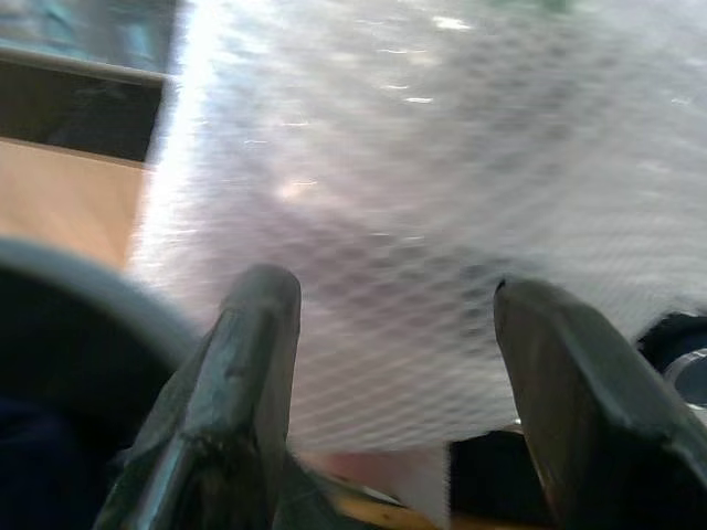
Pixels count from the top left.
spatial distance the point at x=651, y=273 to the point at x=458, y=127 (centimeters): 9.1
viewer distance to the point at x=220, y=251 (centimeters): 14.8
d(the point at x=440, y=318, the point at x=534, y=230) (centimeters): 4.0
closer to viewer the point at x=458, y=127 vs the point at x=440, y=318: point at x=458, y=127
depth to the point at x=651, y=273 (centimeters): 15.0
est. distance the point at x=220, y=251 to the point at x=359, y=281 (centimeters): 4.8
